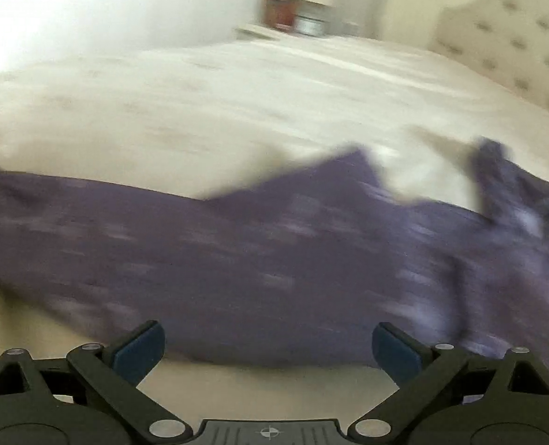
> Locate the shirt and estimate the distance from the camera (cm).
(189,262), 21.3 centimetres
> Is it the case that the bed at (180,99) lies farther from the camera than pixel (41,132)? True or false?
True.
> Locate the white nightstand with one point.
(259,32)
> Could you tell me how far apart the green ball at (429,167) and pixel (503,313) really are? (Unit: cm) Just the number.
Not in the image.
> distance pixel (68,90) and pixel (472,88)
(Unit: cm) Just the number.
108.0
